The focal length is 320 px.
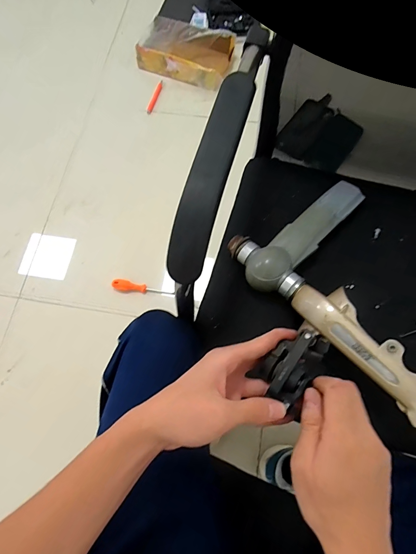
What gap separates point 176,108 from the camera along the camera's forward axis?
4.247ft

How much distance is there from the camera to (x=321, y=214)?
1.801ft

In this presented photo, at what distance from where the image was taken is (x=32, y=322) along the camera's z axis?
100.8 cm

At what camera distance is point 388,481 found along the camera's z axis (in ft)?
0.892

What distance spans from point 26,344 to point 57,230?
0.397 meters

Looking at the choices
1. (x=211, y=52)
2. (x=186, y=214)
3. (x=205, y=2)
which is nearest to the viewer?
(x=186, y=214)

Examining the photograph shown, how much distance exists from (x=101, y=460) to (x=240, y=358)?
0.462 ft

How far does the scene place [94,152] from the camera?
1174 mm

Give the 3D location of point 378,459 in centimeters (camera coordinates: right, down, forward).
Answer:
(13.9, 15.0, 26.5)

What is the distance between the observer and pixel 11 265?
1193 millimetres

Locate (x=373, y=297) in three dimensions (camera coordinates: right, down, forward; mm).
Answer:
(271, 33, 530)

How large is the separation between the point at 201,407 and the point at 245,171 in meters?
0.510

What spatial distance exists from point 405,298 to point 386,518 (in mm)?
356

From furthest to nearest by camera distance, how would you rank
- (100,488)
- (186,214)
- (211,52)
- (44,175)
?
(44,175) → (211,52) → (186,214) → (100,488)

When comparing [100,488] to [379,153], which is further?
[379,153]

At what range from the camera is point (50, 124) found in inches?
70.95

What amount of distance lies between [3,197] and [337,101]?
1.653 meters

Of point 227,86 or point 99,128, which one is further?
point 99,128

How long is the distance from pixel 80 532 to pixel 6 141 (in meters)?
1.916

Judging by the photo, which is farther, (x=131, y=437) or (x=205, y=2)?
(x=205, y=2)

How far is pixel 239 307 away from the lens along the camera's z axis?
0.523 metres

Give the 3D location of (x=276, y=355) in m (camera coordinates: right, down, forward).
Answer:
(0.067, 0.076, 0.315)

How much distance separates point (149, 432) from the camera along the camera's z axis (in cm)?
26.3
